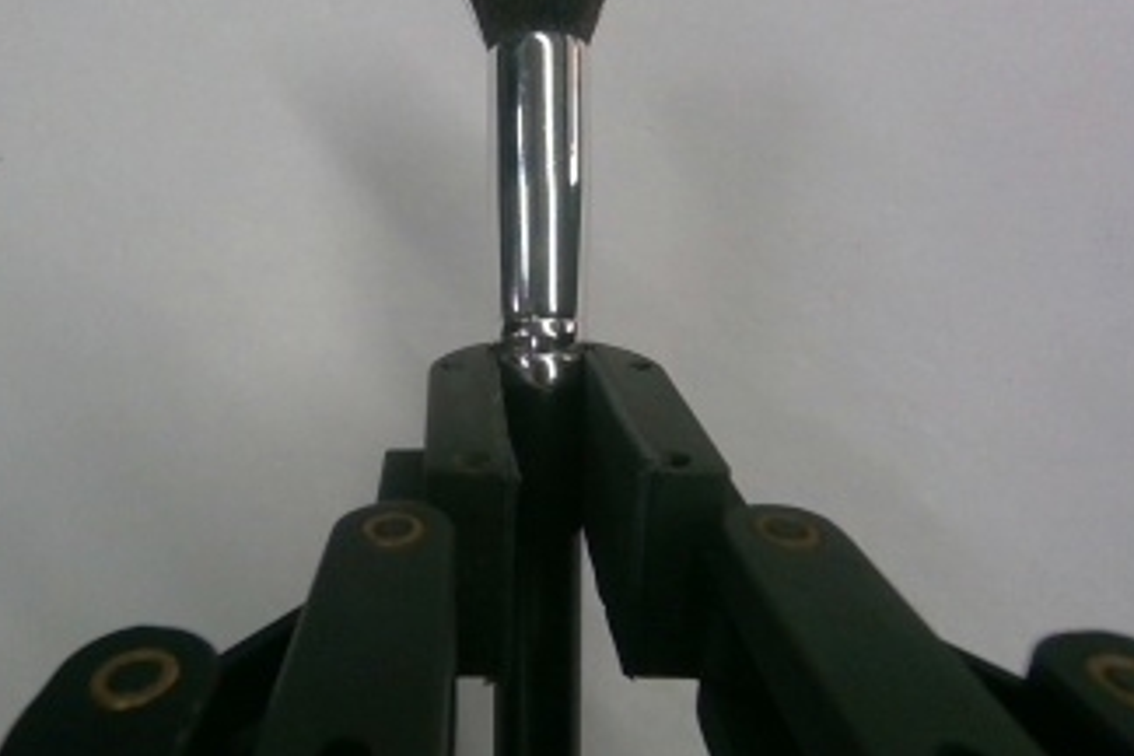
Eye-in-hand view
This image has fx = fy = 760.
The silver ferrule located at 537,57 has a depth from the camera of 9 cm.
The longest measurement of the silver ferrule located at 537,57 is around 4 cm.
